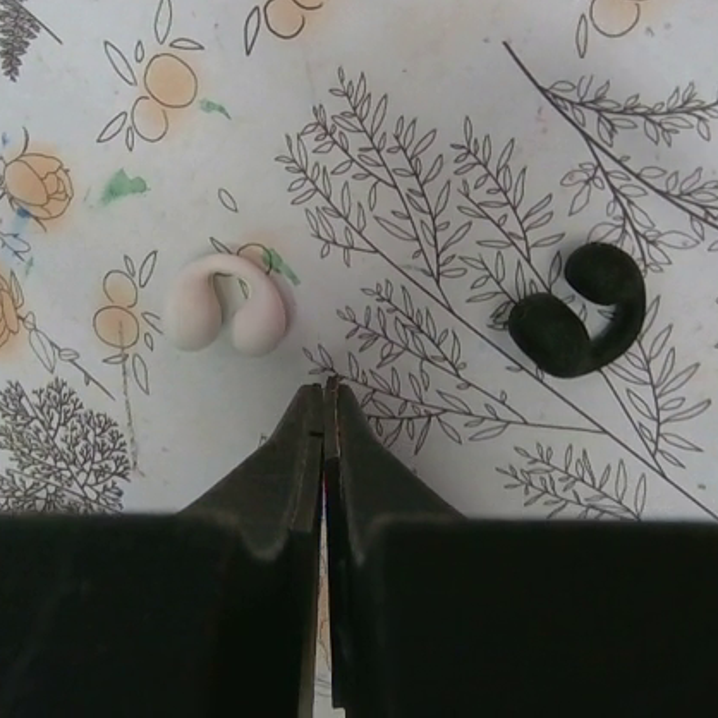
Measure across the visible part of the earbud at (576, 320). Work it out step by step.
True size ~ 2.6 cm
Endpoints: (532, 360), (638, 267)
Size in the image = sqrt((638 - 532)**2 + (360 - 267)**2) = 141 px
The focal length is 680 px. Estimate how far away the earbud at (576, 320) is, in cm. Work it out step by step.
Distance from the camera = focal length * true size / size in the image = 680 * 2.6 / 141 = 12.5 cm
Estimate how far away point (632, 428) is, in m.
0.142
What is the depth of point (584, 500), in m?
0.149
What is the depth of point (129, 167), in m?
0.155
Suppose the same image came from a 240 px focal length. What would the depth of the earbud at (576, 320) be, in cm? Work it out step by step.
Distance from the camera = focal length * true size / size in the image = 240 * 2.6 / 141 = 4.4 cm
